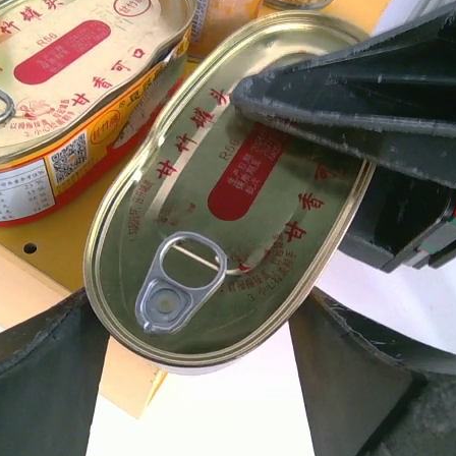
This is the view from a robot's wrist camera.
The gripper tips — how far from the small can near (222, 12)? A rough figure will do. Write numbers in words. one hundred forty-seven millimetres
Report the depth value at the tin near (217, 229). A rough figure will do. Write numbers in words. one hundred thirty millimetres
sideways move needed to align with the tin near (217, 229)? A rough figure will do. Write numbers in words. right seven millimetres
